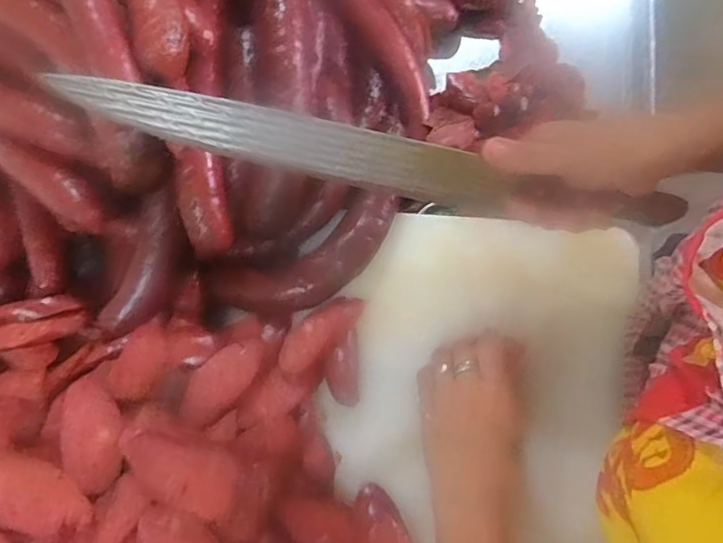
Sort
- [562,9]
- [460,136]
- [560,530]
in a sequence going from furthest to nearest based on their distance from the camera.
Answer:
[562,9] > [460,136] > [560,530]

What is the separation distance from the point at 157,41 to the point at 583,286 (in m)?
0.386

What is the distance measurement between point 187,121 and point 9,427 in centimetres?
26.6

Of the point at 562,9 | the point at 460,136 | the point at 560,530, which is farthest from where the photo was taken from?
the point at 562,9

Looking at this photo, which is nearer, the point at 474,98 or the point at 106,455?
the point at 106,455

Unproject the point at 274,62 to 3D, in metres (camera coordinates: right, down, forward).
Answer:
(-0.071, -0.169, 0.445)

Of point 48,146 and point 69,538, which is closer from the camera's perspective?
point 69,538

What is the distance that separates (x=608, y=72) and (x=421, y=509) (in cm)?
83.2

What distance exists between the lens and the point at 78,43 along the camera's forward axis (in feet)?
1.341

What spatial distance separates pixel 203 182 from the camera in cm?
44.2

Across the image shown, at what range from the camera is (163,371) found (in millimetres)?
447

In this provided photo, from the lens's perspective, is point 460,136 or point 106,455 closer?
point 106,455

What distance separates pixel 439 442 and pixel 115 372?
0.258 meters

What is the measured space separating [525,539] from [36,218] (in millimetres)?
513

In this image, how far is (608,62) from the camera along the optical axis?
94.1cm

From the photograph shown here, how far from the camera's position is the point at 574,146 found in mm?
346

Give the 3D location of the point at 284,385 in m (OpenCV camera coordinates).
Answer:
(-0.065, 0.096, 0.464)

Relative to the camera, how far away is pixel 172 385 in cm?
44.4

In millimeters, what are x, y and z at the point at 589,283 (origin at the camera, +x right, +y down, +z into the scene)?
(194, 10, 467)

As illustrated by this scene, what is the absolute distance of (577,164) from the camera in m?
0.345

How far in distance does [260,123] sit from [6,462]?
28.4cm

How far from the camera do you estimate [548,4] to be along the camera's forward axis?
0.861m

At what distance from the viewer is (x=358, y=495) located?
1.470 feet
